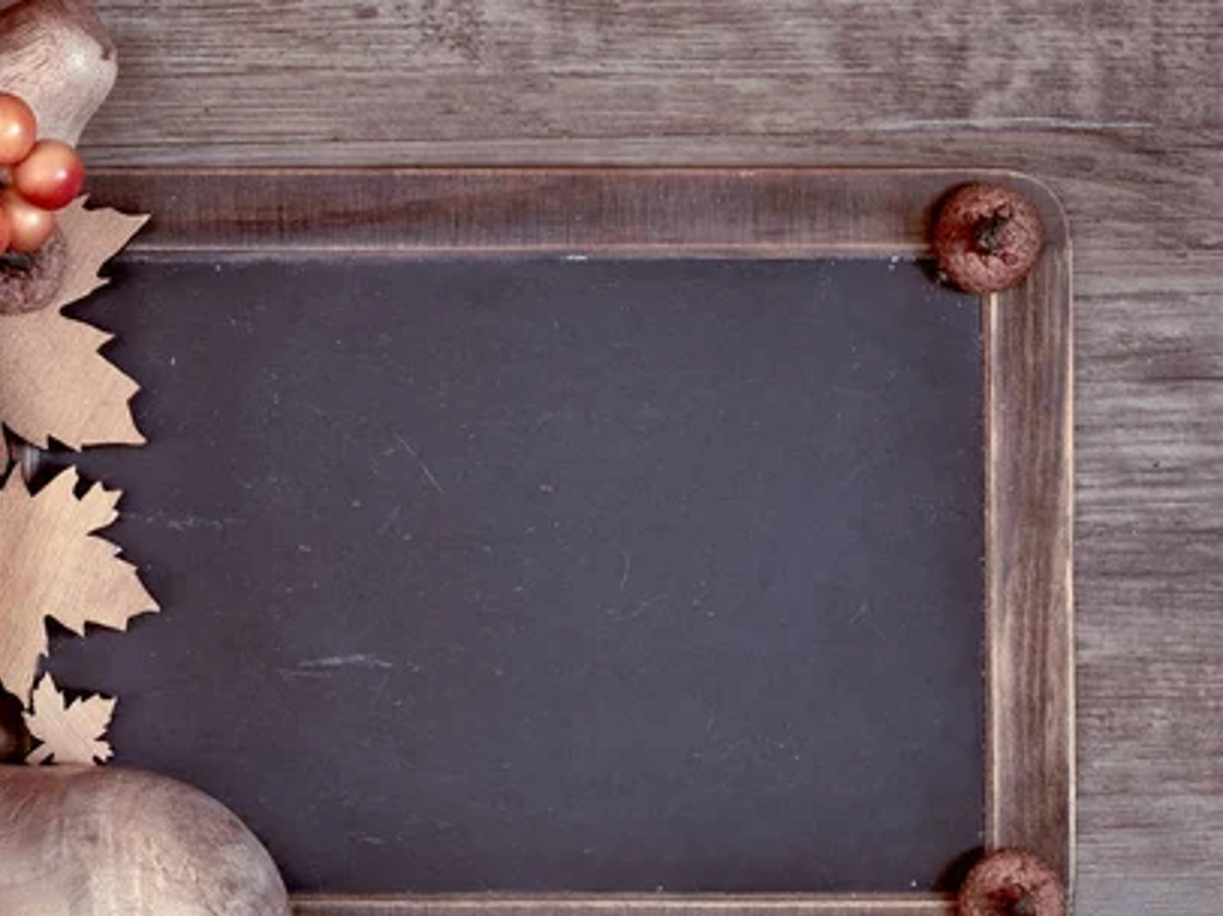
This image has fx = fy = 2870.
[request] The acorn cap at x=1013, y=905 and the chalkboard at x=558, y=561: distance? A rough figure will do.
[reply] The acorn cap at x=1013, y=905 and the chalkboard at x=558, y=561 sit about 11 cm from each other.
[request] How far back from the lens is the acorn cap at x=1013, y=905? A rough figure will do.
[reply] Relative to the camera, the acorn cap at x=1013, y=905 sits at a depth of 55 cm.
